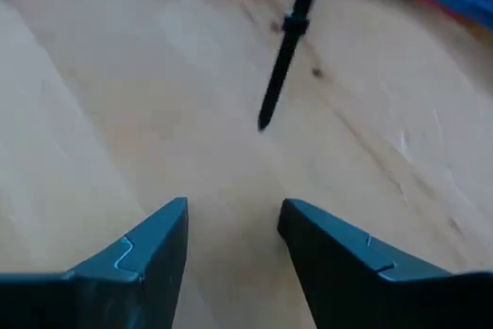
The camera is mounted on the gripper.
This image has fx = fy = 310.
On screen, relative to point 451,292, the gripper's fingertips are higher.
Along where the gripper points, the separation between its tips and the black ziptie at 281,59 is 3.7 cm.
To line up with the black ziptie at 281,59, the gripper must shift right.
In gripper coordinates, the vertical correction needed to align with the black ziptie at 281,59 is 5.0 cm up.
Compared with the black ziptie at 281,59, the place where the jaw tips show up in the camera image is lower.
